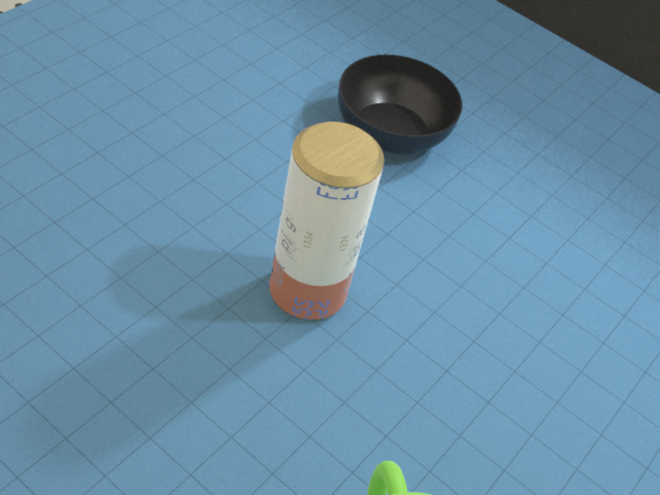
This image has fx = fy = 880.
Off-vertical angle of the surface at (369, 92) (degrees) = 47
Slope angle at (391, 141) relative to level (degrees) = 82
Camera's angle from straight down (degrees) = 42
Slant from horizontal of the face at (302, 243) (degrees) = 90
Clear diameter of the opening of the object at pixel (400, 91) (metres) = 0.096
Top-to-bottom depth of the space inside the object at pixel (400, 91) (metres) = 0.035
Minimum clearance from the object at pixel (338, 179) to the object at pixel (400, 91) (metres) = 0.113
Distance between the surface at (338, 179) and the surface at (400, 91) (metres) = 0.278
